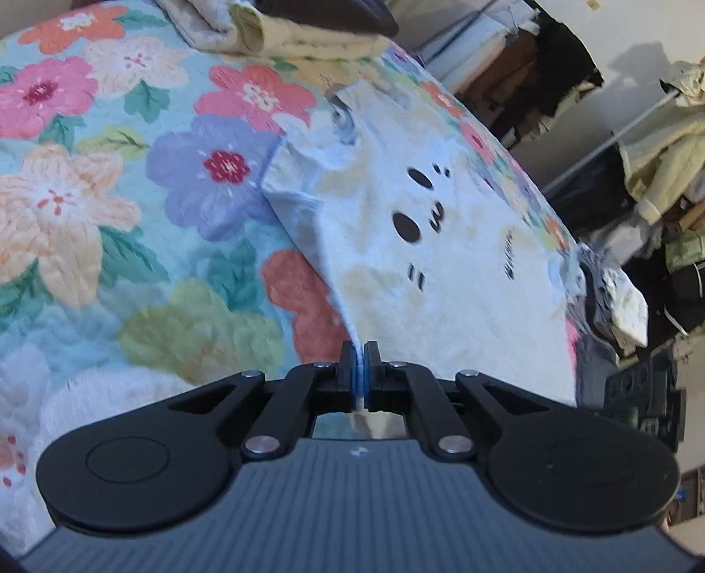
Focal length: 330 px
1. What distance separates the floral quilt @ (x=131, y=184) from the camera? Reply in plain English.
The camera is 0.231 meters from the floral quilt @ (x=131, y=184).
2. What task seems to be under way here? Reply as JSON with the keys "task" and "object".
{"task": "handling a garment laid out on a bed, possibly to fold or straighten it", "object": "white garment with a black face design"}
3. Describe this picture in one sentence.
A black and grey gripper is held over a bed with a colourful flowered cover, where a white garment with a simple black face design is laid out, and more clothes hang and lie in piles to the right.
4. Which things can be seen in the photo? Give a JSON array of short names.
["black and grey gripper", "flowered bed cover", "white garment with black print", "folded cream fabric", "hanging clothes", "pile of clothes", "pale wall"]
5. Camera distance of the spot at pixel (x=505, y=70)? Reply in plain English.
Maybe 1.040 meters.
